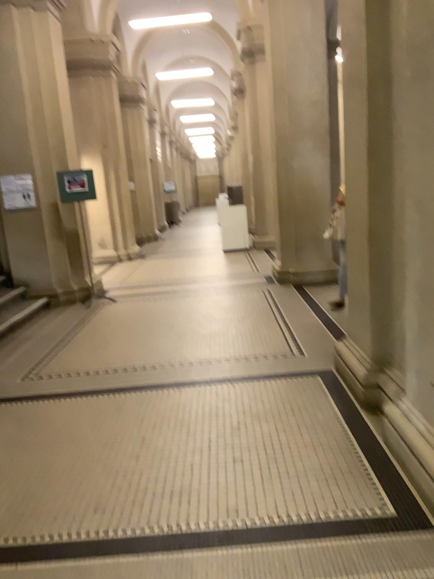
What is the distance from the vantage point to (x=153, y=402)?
342cm

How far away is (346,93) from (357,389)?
1.95 m

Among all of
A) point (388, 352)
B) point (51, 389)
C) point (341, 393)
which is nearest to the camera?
point (388, 352)

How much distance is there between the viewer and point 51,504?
2348 millimetres

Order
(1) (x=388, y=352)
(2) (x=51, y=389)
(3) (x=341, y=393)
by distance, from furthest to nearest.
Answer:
(2) (x=51, y=389) → (3) (x=341, y=393) → (1) (x=388, y=352)

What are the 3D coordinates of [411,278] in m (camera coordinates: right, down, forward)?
(0.90, -0.04, 2.25)

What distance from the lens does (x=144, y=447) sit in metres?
2.80

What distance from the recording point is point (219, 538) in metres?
2.02

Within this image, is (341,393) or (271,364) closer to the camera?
(341,393)

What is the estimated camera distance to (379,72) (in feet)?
8.85

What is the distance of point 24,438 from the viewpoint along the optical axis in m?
3.05

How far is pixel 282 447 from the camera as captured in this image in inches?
106

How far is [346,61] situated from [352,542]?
8.77 ft

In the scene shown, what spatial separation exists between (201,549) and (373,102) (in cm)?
249

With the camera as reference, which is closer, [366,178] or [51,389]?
[366,178]

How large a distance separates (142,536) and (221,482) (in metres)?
0.49

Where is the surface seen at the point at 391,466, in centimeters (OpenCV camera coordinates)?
(88, 90, 244)

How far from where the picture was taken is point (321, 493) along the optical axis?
226 centimetres

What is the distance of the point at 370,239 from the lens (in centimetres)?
296

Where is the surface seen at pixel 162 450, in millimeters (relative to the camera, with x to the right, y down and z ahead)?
(-315, 928, 2764)

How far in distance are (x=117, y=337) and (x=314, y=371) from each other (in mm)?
2177

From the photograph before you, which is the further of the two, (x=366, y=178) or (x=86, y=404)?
(x=86, y=404)

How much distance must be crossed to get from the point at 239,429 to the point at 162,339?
6.68ft
